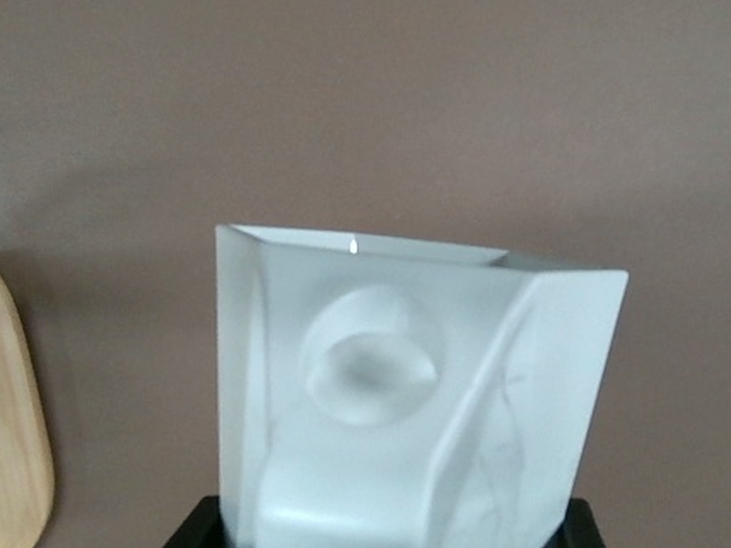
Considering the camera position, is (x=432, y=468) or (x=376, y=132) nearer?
(x=432, y=468)

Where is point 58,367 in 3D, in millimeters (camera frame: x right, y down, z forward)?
(-175, 54, 397)

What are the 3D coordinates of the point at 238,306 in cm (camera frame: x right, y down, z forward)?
(-2.1, 0.6, 11.6)

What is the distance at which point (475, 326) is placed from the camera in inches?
4.14

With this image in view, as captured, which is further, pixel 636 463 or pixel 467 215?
pixel 636 463

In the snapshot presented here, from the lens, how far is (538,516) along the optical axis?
0.125m

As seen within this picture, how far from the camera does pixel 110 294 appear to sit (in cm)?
39.8

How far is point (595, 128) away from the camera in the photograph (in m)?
0.436

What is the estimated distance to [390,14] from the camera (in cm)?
41.1

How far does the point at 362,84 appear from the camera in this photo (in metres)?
0.412

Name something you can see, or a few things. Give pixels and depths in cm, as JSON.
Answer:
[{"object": "cup", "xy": [397, 463], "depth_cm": 10.7}]

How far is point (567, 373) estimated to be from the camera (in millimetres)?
116

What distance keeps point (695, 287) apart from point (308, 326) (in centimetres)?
42.7

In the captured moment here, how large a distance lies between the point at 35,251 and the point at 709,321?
0.444 meters

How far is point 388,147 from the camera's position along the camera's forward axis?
1.367 ft

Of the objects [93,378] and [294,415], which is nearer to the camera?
[294,415]

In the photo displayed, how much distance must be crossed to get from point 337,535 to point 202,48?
0.348 metres

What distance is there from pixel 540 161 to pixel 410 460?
0.359m
